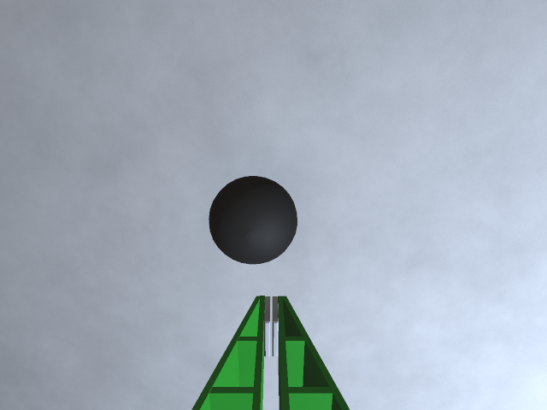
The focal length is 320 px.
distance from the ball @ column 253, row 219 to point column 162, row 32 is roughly 0.158 meters
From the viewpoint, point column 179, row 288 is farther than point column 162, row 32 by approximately 0.060 meters.
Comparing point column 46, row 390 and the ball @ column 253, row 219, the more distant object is point column 46, row 390.
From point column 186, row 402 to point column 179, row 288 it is 0.136 meters.
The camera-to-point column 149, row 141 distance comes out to 0.264 meters.
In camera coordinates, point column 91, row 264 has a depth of 0.297 meters.
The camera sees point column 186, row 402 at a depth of 0.339 meters.
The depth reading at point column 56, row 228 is 0.288 meters.
